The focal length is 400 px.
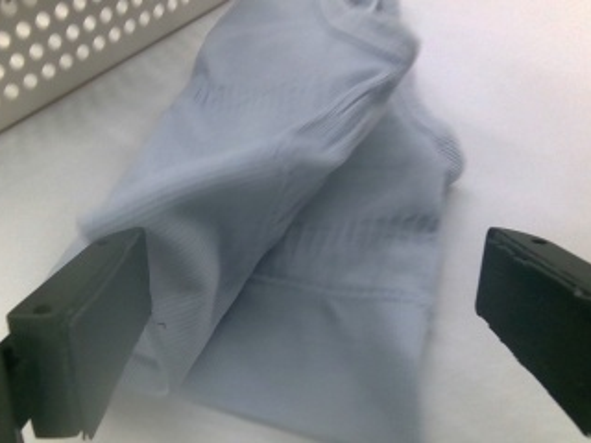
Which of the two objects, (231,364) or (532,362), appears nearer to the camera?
(532,362)

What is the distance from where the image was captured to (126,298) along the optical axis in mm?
82

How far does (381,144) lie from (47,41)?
0.25 meters

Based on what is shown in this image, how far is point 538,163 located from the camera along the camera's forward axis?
21.3 cm

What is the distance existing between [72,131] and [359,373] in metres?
0.25

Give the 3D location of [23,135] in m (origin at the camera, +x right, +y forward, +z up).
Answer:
(-0.200, 0.283, 0.063)

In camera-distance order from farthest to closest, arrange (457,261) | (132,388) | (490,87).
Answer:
1. (490,87)
2. (457,261)
3. (132,388)

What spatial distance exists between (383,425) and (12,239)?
0.22 m

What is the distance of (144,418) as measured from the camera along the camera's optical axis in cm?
15.7

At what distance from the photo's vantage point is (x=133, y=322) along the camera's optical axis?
8.6 cm

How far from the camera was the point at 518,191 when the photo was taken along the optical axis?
20.4 cm

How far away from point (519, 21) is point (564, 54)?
50 millimetres

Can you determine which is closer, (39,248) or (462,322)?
(462,322)

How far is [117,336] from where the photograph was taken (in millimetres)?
77

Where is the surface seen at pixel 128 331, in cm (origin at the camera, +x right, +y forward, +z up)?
(-3.5, 8.2, -2.3)

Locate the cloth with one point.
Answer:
(301,213)

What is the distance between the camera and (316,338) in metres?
0.17

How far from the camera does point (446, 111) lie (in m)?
0.25
